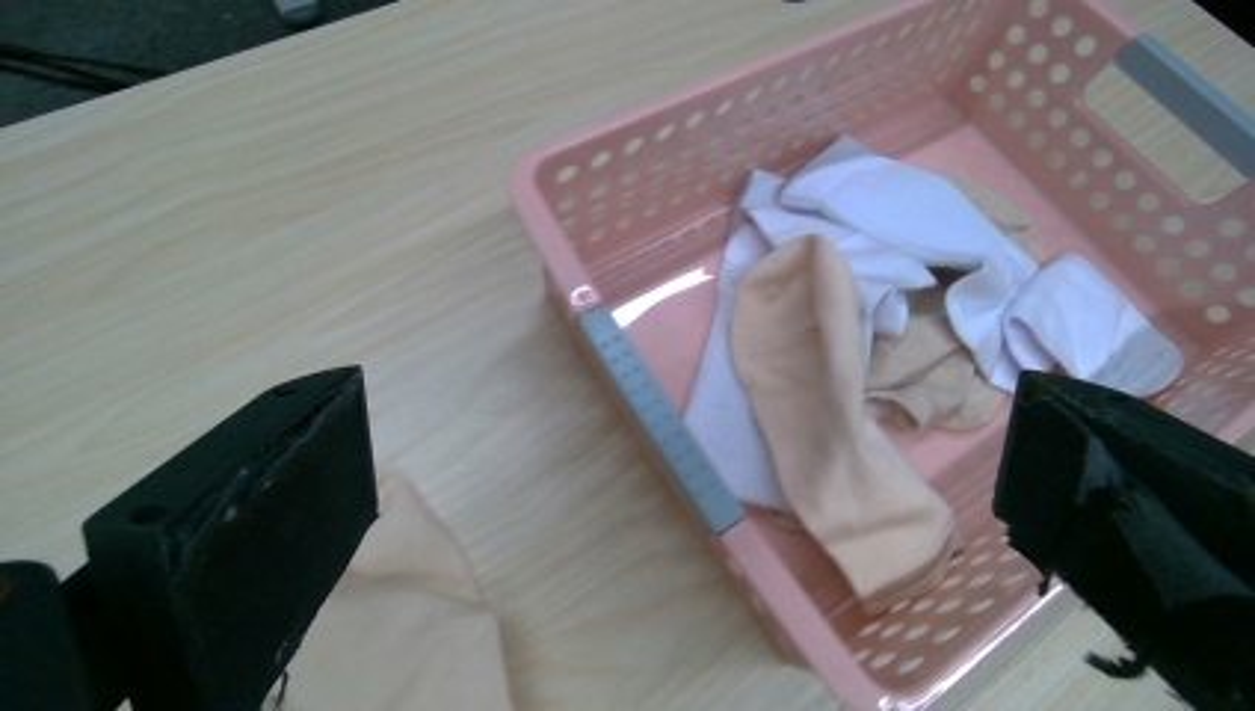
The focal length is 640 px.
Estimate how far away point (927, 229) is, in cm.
30.3
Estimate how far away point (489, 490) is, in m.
0.263
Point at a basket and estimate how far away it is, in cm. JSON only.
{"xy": [951, 81], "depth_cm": 36.1}
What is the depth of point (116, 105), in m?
0.322
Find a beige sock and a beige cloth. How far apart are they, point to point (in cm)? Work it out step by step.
Beige sock: pixel (874, 511), depth ~ 21.8 cm
Beige cloth: pixel (398, 653), depth ~ 23.5 cm
Gap across the image ~ 17.8 cm
Depth gap = 23.5 - 21.8 = 1.7 cm
Distance = sqrt(gap across the image**2 + depth gap**2) = sqrt(17.8**2 + 1.7**2) = 17.9 cm
